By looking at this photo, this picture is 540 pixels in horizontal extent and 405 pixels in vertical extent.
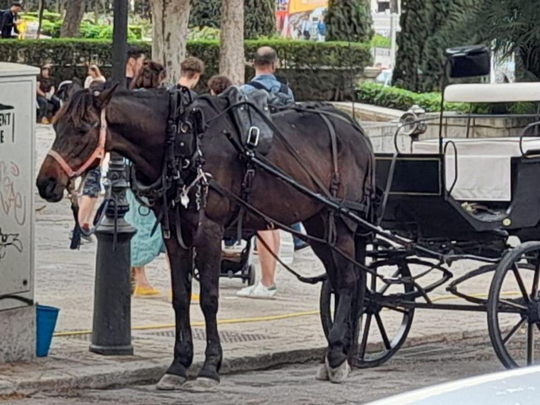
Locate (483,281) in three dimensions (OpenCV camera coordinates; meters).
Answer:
(2.10, 0.78, 14.18)

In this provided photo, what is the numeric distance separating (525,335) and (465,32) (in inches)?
347

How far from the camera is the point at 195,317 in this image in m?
11.8

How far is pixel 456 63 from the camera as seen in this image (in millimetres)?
9325

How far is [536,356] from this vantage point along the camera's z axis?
10.5 metres

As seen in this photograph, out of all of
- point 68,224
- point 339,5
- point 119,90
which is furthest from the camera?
point 339,5

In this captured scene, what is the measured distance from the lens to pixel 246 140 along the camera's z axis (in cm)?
885

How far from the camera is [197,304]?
487 inches

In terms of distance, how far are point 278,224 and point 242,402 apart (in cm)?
114

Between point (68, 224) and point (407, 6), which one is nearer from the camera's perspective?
point (68, 224)

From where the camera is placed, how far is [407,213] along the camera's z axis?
32.1 feet

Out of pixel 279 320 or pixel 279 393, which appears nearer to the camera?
pixel 279 393

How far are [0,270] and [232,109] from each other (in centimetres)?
178

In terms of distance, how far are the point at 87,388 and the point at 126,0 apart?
103 inches

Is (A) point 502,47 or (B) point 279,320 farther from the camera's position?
(A) point 502,47

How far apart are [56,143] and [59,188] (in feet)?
0.99

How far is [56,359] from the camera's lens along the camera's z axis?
955 centimetres

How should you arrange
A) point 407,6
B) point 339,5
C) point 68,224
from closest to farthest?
point 68,224
point 407,6
point 339,5

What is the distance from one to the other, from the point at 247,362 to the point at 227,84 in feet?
10.5

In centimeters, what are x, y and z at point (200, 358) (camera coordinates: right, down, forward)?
(-48, 107, 993)

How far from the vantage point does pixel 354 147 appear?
964cm

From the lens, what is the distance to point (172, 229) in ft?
28.6

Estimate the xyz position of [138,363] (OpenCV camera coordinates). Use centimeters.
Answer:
(-87, 107, 959)
